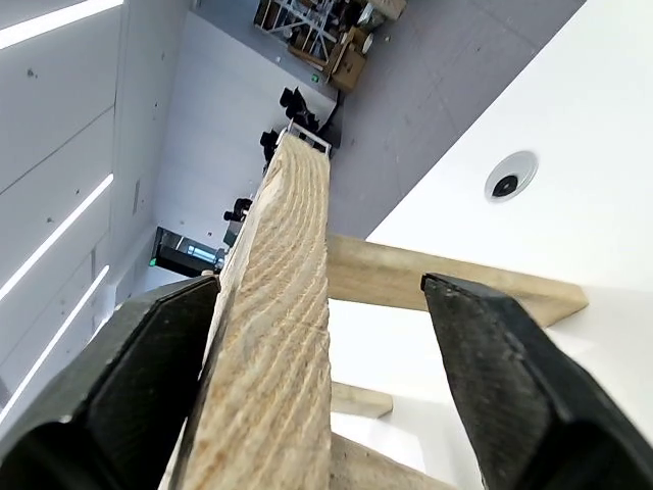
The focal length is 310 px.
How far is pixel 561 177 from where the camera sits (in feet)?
0.871

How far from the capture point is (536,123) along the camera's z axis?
0.312 metres

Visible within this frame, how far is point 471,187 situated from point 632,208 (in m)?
0.170

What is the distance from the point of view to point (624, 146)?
8.91 inches

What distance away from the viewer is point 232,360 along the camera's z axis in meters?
0.064

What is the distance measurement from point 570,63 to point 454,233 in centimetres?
19.1

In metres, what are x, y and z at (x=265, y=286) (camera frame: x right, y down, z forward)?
(-0.014, 0.005, 0.079)

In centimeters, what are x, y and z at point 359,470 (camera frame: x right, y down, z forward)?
(0.9, 4.6, 7.0)

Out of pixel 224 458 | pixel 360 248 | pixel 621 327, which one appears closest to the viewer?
pixel 224 458

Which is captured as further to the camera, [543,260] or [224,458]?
[543,260]

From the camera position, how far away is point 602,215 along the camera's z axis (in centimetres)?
22.1

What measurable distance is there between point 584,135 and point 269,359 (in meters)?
0.328

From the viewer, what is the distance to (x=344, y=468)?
0.070 metres

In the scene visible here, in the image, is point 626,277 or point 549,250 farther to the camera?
point 549,250

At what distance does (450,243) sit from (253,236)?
0.318 meters

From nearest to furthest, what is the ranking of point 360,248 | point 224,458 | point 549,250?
point 224,458
point 360,248
point 549,250

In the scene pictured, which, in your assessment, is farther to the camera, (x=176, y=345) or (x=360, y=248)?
(x=360, y=248)

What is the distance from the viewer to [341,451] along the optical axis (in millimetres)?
71

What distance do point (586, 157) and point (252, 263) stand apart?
11.82 inches

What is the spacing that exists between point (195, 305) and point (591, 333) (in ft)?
0.780

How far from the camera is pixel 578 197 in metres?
0.244

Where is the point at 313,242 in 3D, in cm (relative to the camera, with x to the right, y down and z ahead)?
(-0.3, -0.7, 9.7)

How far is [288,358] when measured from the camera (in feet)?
0.226
